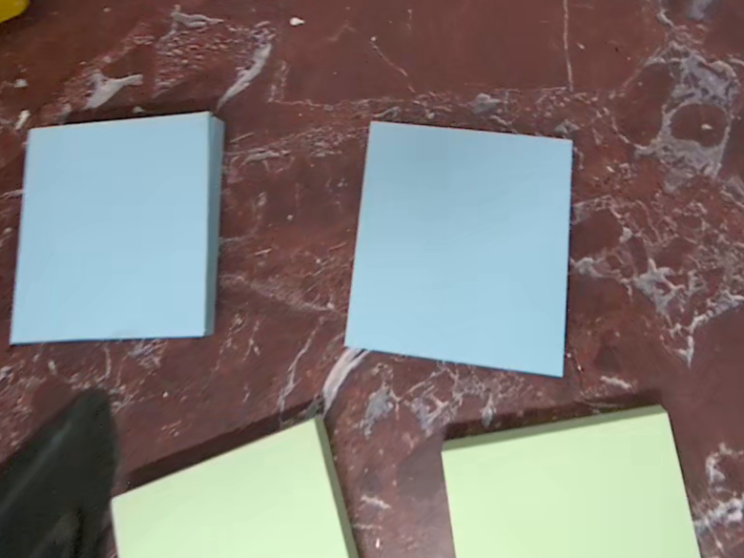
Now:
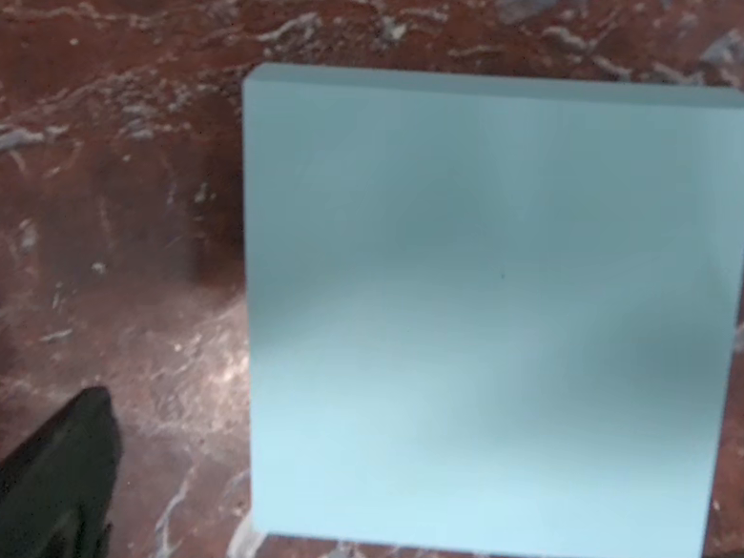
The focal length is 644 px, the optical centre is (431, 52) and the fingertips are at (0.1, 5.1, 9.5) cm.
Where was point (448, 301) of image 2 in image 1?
[444, 220]
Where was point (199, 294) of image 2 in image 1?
[332, 232]
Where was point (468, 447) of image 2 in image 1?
[450, 297]
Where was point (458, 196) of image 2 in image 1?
[450, 170]
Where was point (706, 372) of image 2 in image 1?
[550, 267]
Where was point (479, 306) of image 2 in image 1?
[456, 222]
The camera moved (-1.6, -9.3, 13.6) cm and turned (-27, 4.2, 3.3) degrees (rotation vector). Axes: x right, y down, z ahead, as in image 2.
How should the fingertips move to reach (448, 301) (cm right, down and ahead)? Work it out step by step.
Match in image 1: (444, 220)
Lens distortion: small
With the camera's turn undone = (444, 220) rotated by (27, -4.2, -3.3) degrees = (397, -89)
Disparity in y = -89 - 301 = -390 px
Pixels from centre = -89 - 52 = -141 px
Depth = (focal length * move down - pixels from centre * move ahead) / disparity = (644 * (-9.3) - (-141) * 13.6) / (-390) = (-5989.2 - (-1917.6)) / (-390) = -4071.6 / (-390) = 10.4 cm
Right of the camera: about 0.3 cm
Down from the camera: about 3.8 cm
Offset = (right, down, depth) - fingertips = (0.3, 3.8, 10.4) - (0.1, 5.1, 9.5) = (0.2, -1.3, 0.9) cm
Is that point where the fingertips would close? maybe
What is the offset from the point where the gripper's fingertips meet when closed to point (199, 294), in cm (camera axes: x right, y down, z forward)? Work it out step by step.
Match in image 1: (332, 232)
Lens distortion: small
With the camera's turn undone = (332, 232) rotated by (27, -4.2, -3.3) degrees = (286, -70)
Disparity in y = -70 - 294 = -364 px
Pixels from centre = -70 - 52 = -122 px
Depth = (focal length * move down - pixels from centre * move ahead) / disparity = (644 * (-9.3) - (-122) * 13.6) / (-364) = (-5989.2 - (-1659.2)) / (-364) = -4330 / (-364) = 11.9 cm
Right of the camera: about -4.3 cm
Down from the camera: about 4.2 cm
Offset = (right, down, depth) - fingertips = (-4.3, 4.2, 11.9) - (0.1, 5.1, 9.5) = (-4.4, -0.9, 2.4) cm
Is that point where the fingertips would close? no
